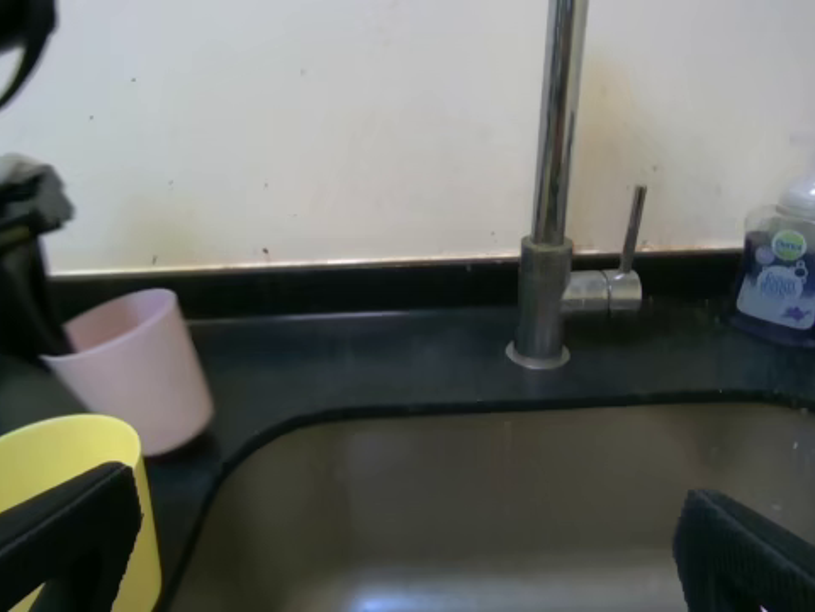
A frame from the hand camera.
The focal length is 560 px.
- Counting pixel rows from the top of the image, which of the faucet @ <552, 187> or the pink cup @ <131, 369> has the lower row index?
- the faucet
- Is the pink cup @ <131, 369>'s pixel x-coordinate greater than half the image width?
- no
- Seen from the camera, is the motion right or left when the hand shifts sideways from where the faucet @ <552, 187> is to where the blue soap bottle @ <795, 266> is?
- right
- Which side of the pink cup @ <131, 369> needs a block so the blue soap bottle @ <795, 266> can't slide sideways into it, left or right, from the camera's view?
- right
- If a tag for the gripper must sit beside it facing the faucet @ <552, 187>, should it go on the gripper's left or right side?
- right
